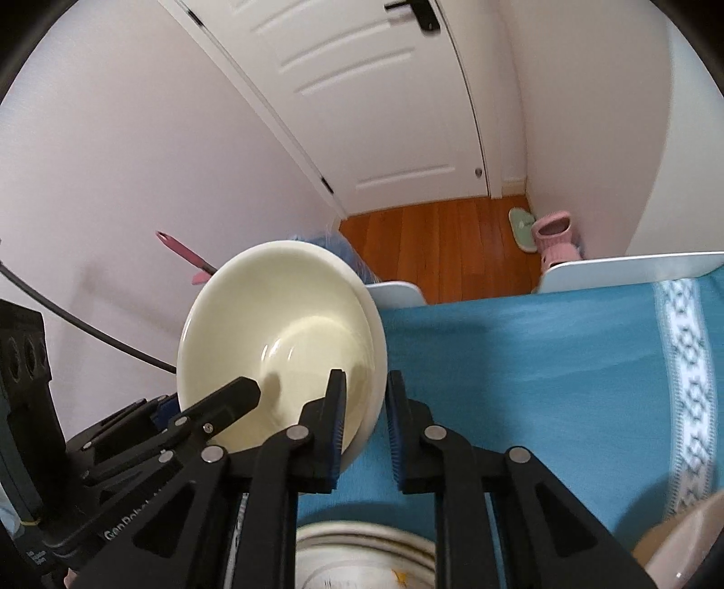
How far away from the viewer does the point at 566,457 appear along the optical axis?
0.486ft

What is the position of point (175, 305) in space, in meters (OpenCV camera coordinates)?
(-0.559, 0.005, 0.696)

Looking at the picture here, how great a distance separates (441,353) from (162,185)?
0.896 m

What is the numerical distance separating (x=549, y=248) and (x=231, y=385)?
67.7 centimetres

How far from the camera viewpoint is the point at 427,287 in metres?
1.159

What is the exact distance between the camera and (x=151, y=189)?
60.8cm

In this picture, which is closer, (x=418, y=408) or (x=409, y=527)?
(x=418, y=408)

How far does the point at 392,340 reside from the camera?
0.842 ft

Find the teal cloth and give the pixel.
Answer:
[521,363]

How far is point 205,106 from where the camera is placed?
0.731 meters

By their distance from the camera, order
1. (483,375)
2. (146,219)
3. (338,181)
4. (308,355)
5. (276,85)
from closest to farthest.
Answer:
1. (308,355)
2. (483,375)
3. (146,219)
4. (276,85)
5. (338,181)

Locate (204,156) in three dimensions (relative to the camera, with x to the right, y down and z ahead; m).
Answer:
(-0.564, -0.521, 0.776)

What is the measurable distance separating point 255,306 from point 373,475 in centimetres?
17.3

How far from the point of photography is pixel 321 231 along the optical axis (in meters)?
1.431

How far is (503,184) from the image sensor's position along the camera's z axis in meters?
1.158

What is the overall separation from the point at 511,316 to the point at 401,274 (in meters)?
1.037

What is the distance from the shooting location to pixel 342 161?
1.256m

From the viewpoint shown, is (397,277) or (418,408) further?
(397,277)
